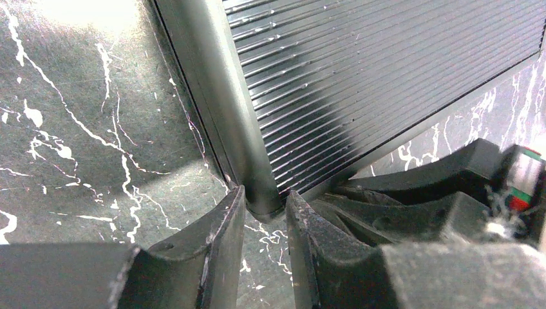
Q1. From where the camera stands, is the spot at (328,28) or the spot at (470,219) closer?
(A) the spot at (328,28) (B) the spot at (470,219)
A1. B

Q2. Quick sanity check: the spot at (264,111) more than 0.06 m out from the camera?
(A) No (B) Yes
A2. B

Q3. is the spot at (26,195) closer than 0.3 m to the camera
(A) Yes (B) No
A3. A

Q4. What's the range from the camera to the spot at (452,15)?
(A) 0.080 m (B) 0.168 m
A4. B

